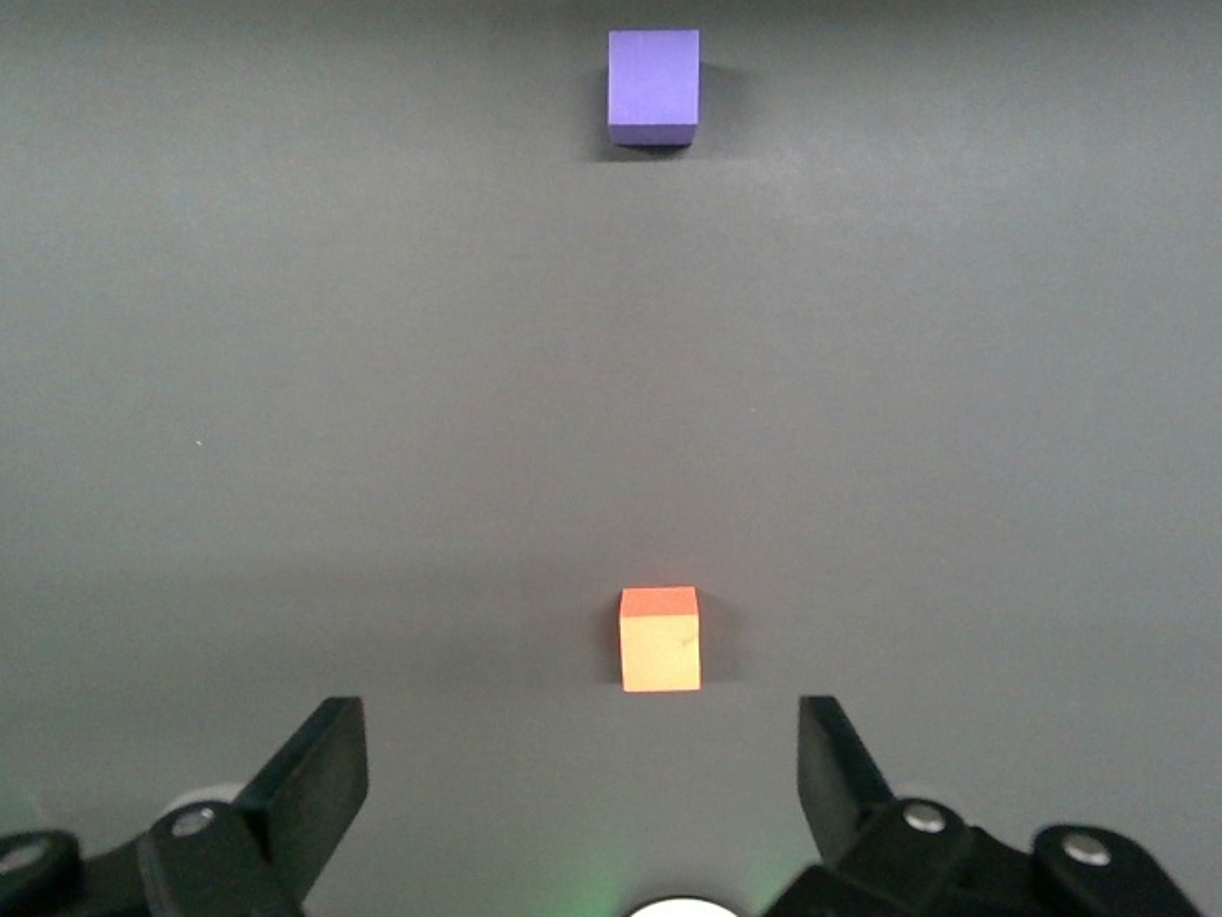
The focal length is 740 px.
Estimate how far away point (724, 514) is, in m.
0.61
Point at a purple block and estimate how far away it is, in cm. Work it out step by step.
Position in the image: (652, 65)
Opposite edges: (610, 87), (697, 87)
Span in the image = 697 - 610 = 87 px
Real span ≈ 6.0 cm
Depth = focal length · real span / span in the image = 740 · 6.0 / 87 = 51.0 cm
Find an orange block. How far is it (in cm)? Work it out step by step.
Position in the image: (659, 619)
Opposite edges: (657, 589), (661, 690)
Span in the image = √((661 - 657)² + (690 - 589)²) = 101 px
Real span ≈ 8.0 cm
Depth = focal length · real span / span in the image = 740 · 8.0 / 101 = 58.6 cm
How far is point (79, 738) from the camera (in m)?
0.68
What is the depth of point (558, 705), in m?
0.65
